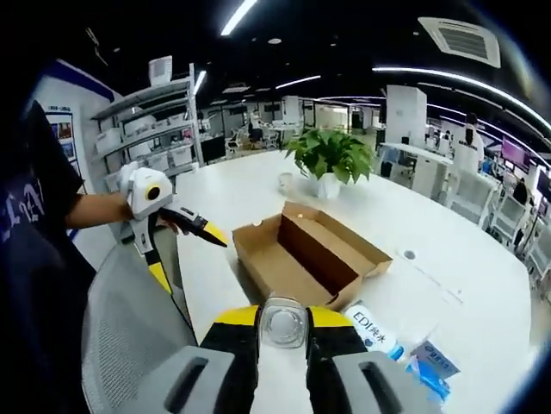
Work out how far the spot at pixel x=182, y=254 is from the camera's viewpoint. Use a full sentence.
The range from the camera to the spot at pixel x=182, y=254 is 51 cm.
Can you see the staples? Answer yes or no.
No
Who's farther from the camera here, the spot at pixel x=430, y=202 or the spot at pixel x=163, y=254? Use a full sentence.
Of the pair the spot at pixel x=430, y=202 and the spot at pixel x=163, y=254, the one farther out is the spot at pixel x=163, y=254.
Does this frame include the open shoe box? Answer yes or no.
Yes
